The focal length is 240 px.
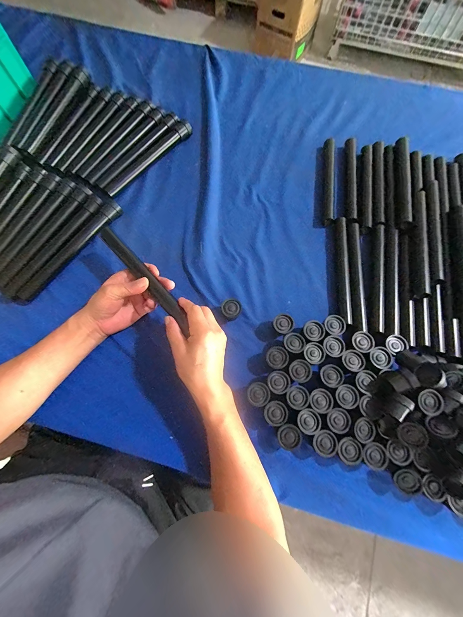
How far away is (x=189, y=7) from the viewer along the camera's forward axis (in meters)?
1.737

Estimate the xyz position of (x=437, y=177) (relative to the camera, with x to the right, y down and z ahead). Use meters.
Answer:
(0.426, -0.271, 0.504)

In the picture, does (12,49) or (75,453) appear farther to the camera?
(12,49)

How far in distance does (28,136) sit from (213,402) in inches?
25.59

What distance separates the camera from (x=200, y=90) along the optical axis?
62.8 cm

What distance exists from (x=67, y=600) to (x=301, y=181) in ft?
2.197

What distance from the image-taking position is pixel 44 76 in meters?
0.534

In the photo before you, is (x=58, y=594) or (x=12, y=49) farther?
(x=12, y=49)

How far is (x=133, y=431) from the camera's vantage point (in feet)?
1.389

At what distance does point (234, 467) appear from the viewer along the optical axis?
31.6cm

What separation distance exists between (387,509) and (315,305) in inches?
12.69

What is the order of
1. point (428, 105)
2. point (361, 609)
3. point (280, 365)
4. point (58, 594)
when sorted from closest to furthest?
point (58, 594) < point (280, 365) < point (428, 105) < point (361, 609)

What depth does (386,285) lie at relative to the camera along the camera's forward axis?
0.448 meters

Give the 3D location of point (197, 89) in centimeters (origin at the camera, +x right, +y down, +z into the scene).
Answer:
(-8.9, -56.6, 63.0)

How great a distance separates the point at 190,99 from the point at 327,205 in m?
0.454

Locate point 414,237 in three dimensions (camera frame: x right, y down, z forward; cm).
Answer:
(33.7, -13.1, 44.9)

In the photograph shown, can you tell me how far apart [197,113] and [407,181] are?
50.3 cm

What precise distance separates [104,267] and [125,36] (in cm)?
68.0

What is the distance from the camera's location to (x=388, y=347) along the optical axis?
400 millimetres

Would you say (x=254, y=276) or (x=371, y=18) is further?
(x=371, y=18)

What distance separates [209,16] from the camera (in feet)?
5.856

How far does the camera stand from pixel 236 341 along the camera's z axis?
0.435 metres

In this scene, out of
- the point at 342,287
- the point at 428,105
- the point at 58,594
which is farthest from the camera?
the point at 428,105
